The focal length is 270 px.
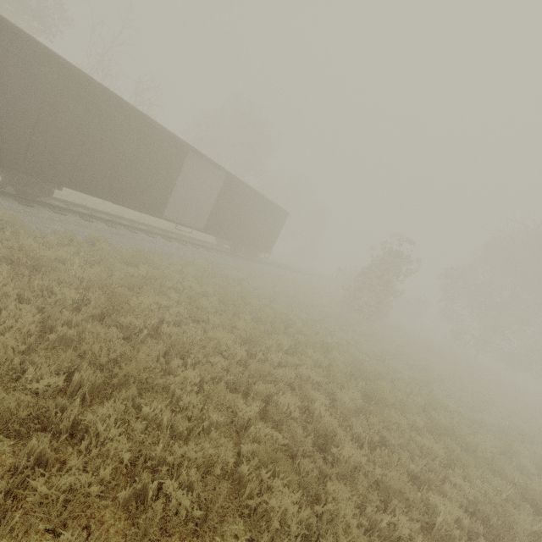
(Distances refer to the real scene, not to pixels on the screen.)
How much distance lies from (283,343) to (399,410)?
4051 mm

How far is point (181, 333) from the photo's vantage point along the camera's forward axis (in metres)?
6.56

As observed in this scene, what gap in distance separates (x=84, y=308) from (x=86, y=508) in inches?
158

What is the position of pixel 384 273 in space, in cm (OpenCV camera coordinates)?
(815, 15, 1953)

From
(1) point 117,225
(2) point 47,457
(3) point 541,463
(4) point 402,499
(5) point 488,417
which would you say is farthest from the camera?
(1) point 117,225

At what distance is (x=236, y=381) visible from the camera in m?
6.10

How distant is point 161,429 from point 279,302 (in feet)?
35.2

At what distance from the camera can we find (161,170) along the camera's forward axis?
11.9 meters

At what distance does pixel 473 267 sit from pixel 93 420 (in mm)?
34764

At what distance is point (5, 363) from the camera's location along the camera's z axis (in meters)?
3.63

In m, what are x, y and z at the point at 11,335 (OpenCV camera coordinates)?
(-3.93, 0.98, 4.11)

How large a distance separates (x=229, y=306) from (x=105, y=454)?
699 centimetres

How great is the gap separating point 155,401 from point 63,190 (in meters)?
17.3

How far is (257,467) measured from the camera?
13.6 ft

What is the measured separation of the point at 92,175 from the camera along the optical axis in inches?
395

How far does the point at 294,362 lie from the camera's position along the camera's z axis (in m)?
7.96

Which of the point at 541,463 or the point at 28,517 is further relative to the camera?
the point at 541,463

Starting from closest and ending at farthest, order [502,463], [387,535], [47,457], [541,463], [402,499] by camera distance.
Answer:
[47,457] < [387,535] < [402,499] < [502,463] < [541,463]

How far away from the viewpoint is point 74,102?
8727mm

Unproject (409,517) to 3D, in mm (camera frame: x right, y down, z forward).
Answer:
(2301, 4103, 4504)

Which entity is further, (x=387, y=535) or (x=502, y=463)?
(x=502, y=463)

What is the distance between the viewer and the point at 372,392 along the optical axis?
320 inches

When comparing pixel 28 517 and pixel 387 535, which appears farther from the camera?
pixel 387 535
